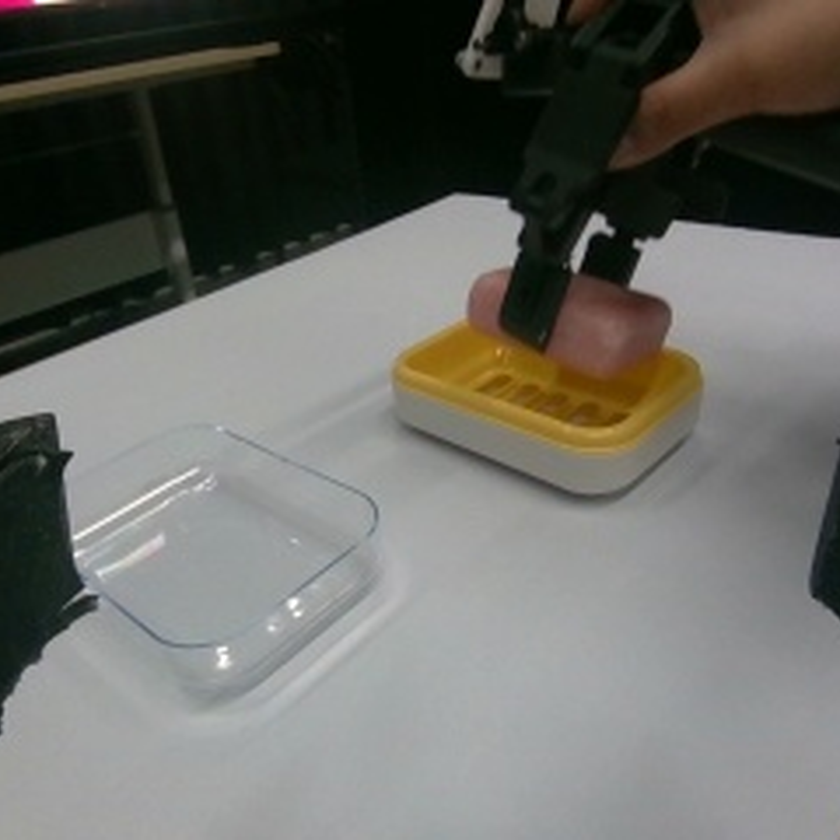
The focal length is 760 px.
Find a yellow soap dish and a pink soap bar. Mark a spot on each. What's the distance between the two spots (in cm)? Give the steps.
Yellow soap dish: at (565, 446), depth ≈ 31.0 cm
Pink soap bar: at (610, 327), depth ≈ 30.6 cm
Gap across the image ≈ 5.1 cm
Depth gap = 31.0 - 30.6 = 0.4 cm
Distance = sqrt(gap across the image^2 + depth gap^2) = sqrt(5.1^2 + 0.4^2) = 5.1 cm
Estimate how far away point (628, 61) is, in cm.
25.2
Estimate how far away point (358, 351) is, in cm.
47.7
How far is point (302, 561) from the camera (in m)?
0.310
